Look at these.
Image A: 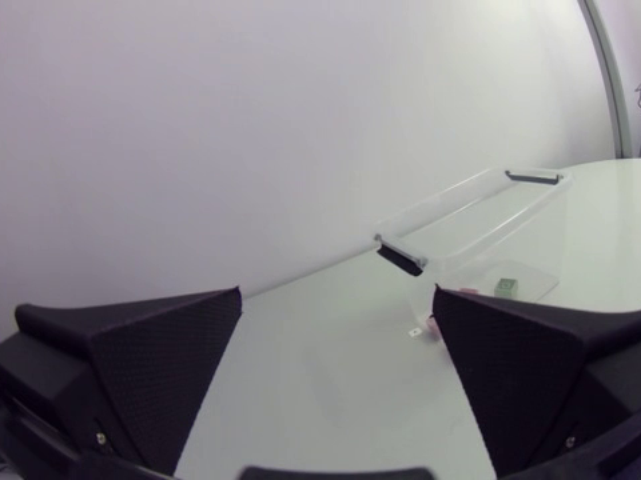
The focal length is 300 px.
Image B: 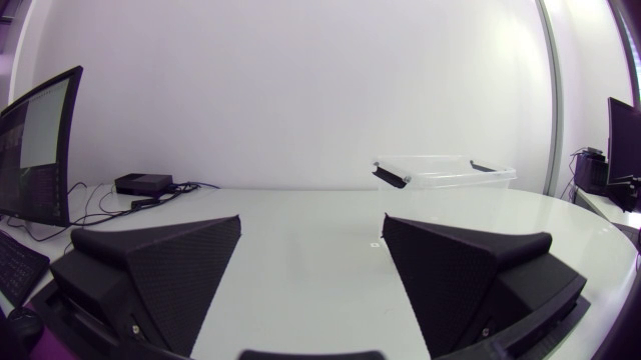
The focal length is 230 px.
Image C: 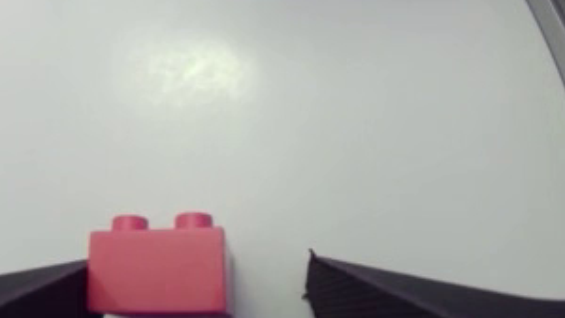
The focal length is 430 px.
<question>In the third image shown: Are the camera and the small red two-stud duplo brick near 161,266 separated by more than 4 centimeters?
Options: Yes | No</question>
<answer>Yes</answer>
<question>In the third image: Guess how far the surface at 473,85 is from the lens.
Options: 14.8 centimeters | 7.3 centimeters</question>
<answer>14.8 centimeters</answer>
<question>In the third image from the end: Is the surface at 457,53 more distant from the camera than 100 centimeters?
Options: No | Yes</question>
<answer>No</answer>
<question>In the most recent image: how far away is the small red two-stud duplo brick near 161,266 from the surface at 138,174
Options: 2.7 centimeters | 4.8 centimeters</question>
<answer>4.8 centimeters</answer>
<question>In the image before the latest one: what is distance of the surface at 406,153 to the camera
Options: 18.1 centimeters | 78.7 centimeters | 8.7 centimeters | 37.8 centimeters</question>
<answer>78.7 centimeters</answer>
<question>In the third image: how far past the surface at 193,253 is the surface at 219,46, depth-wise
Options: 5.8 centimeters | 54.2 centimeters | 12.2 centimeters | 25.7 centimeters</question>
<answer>5.8 centimeters</answer>
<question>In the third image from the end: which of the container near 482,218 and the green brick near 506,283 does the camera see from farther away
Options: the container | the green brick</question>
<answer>the container</answer>
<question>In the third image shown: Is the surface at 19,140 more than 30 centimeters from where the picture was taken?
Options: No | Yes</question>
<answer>No</answer>
